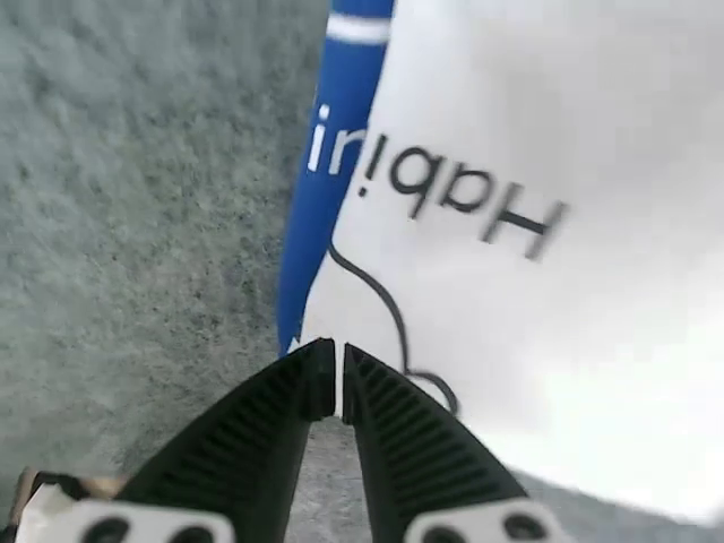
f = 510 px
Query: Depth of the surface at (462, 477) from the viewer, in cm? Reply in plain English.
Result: From where the picture was taken, the surface at (462, 477) is about 8.7 centimeters away.
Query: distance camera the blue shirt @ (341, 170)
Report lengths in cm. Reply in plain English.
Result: The blue shirt @ (341, 170) sits 14.3 centimeters from the camera.
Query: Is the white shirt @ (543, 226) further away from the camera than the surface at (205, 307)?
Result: Nope.
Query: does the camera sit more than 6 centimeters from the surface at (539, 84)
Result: Yep.
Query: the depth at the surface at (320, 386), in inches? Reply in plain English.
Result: The surface at (320, 386) is at a depth of 4.7 inches.
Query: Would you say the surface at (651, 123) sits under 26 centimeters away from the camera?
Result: Yep.
